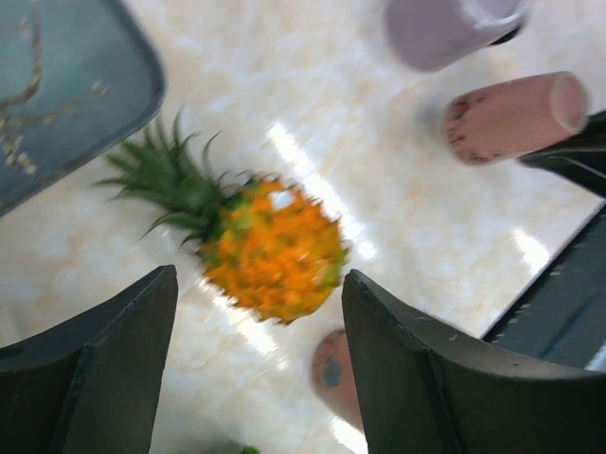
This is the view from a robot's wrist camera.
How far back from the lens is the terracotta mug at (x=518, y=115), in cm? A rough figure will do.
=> It's 31 centimetres away.
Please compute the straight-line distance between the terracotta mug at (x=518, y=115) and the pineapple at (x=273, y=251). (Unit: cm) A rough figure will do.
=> They're about 22 centimetres apart.
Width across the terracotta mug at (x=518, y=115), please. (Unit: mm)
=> Close to 59 millimetres.
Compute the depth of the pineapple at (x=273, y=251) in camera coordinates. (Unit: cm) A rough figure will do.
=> About 27 centimetres.
